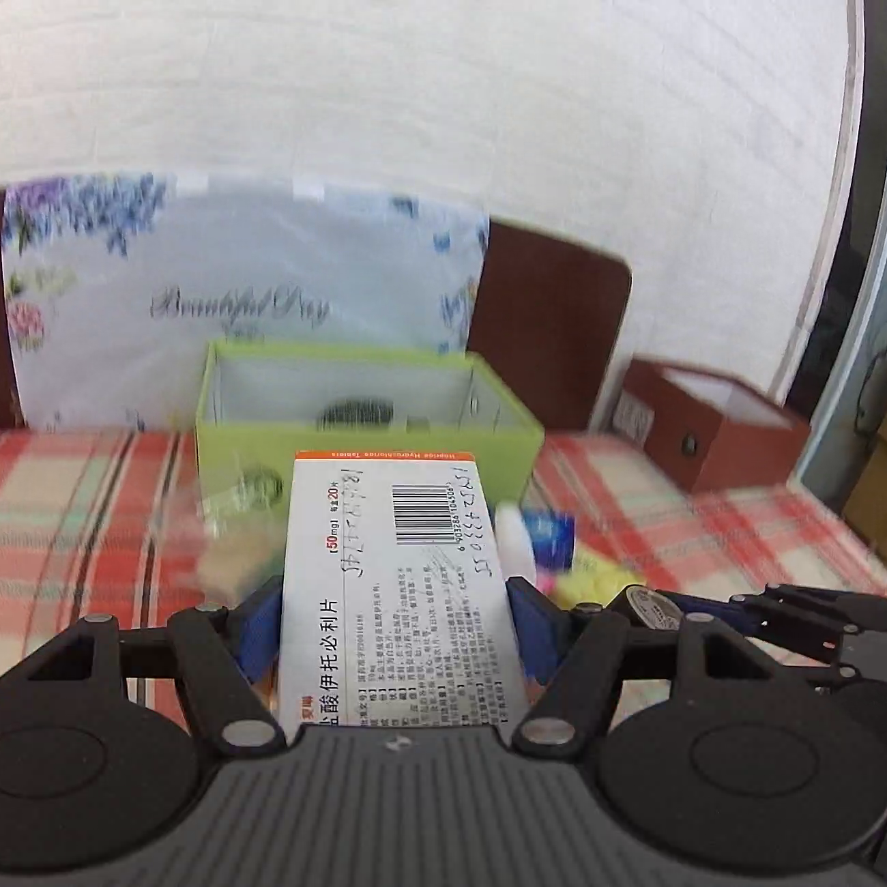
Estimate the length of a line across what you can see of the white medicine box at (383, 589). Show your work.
Real span ~ 5.9 cm
Edges: (283, 593), (504, 585)
Span in the image = sqrt((504 - 283)**2 + (593 - 585)**2) = 221 px
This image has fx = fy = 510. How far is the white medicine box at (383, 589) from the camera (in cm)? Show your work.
Distance from the camera = focal length * real span / span in the image = 510 * 5.9 / 221 = 13.6 cm
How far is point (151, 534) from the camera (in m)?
0.357
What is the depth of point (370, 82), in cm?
38.3
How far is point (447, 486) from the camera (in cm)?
16.0
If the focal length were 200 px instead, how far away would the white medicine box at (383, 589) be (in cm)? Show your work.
Distance from the camera = focal length * real span / span in the image = 200 * 5.9 / 221 = 5.3 cm
